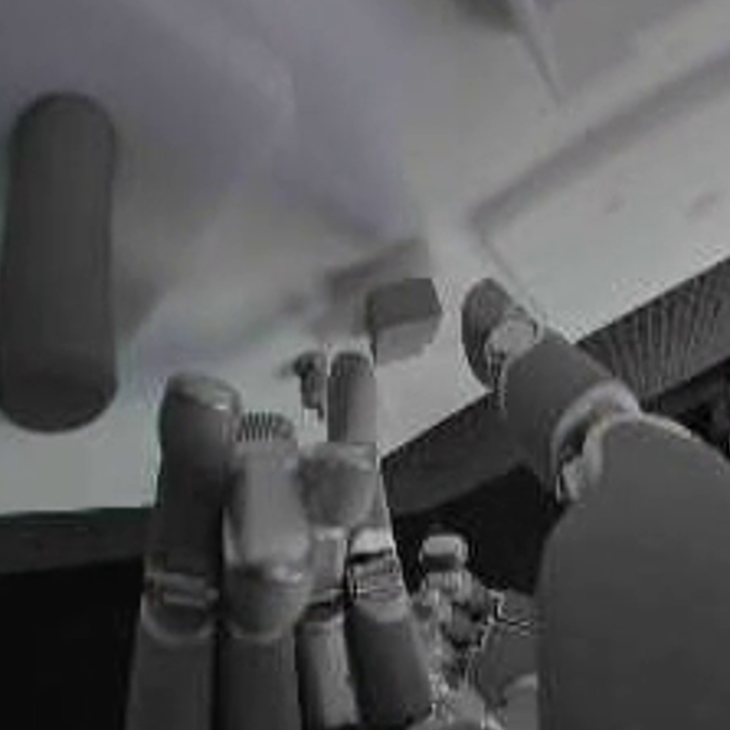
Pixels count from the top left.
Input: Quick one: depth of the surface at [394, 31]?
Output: 7.9 cm
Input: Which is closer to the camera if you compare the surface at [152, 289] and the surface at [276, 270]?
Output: The surface at [152, 289]
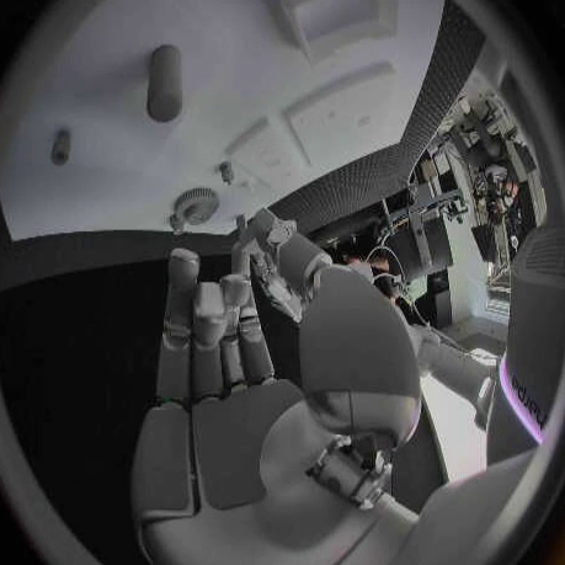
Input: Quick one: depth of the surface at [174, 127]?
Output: 8.9 cm
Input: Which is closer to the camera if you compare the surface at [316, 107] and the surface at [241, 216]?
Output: The surface at [316, 107]
